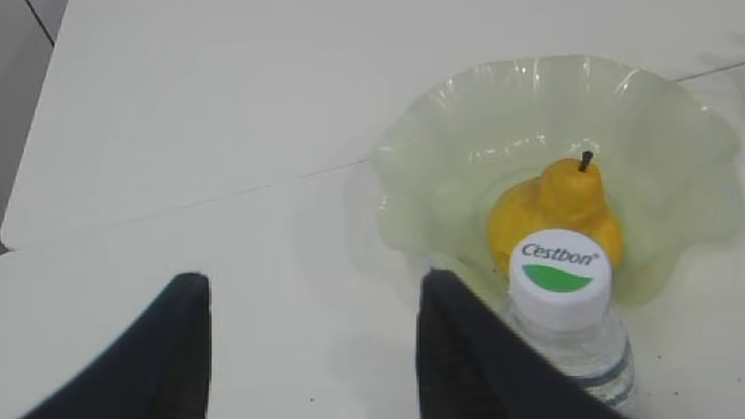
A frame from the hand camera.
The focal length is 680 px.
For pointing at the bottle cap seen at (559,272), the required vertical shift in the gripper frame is down.
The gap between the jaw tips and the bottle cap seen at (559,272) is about 0.135m.
